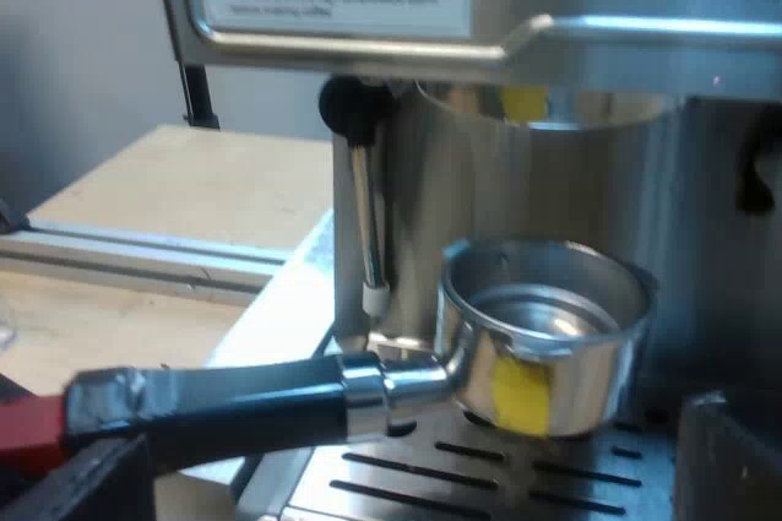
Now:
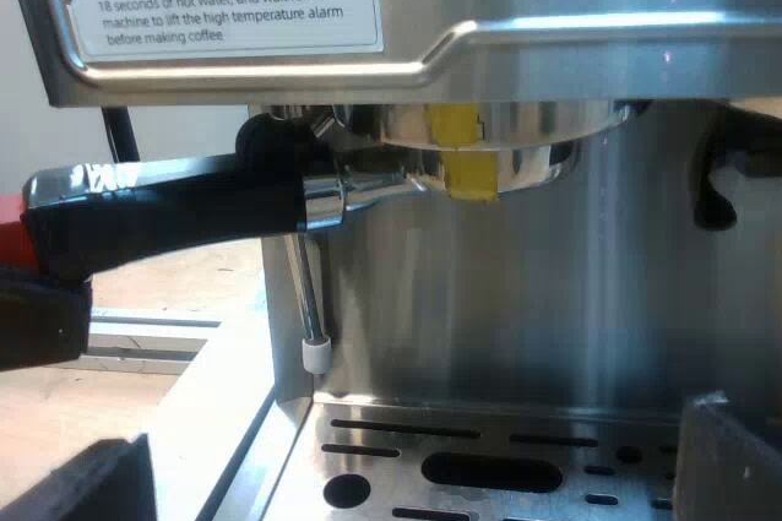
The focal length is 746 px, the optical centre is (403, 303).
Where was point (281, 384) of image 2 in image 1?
[340, 321]
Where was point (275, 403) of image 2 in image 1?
[333, 339]
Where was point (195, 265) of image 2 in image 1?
[262, 205]
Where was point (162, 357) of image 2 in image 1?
[230, 288]
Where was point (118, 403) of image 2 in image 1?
[188, 328]
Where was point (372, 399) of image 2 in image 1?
[420, 343]
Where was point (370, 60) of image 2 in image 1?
[455, 42]
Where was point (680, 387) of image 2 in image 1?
[714, 358]
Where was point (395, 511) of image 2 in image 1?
[437, 445]
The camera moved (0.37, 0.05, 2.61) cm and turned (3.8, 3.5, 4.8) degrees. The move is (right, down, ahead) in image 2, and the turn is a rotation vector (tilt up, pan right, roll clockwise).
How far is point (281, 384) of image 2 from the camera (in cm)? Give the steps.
Same point in image 1: (340, 321)
Lens distortion: small
With the camera's turn undone = (340, 321) rotated by (-3.8, -3.5, -4.8) degrees = (297, 378)
Disparity in x = 297 − 281 = 16 px
Pixels from centre = 297 − 403 = -106 px
Depth = (focal length × move right − pixels from centre × move ahead) / disparity = (746 × 0.37 − (-106) × 2.61) / 16 = (276.02 − (-276.66)) / 16 = 552.68 / 16 = 34.5 cm
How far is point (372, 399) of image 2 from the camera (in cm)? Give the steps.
Same point in image 1: (420, 343)
Lens distortion: small
With the camera's turn undone = (420, 343) rotated by (-3.8, -3.5, -4.8) degrees = (380, 393)
Disparity in x = 380 − 372 = 8 px, too small to triangulate
Estimated depth ≈ 34.4 cm
